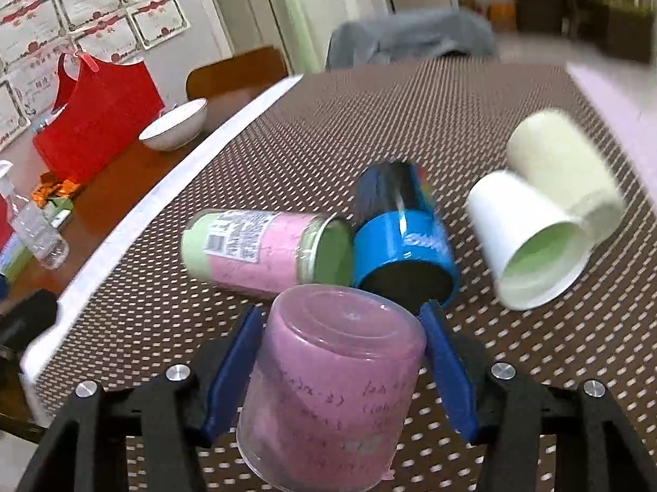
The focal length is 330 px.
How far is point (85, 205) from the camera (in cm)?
57.1
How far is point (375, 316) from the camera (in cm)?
10.3
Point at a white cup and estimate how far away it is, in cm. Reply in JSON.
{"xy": [536, 248], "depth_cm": 21.1}
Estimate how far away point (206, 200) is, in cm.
41.8
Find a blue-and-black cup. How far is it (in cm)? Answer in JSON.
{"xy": [402, 255], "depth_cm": 18.5}
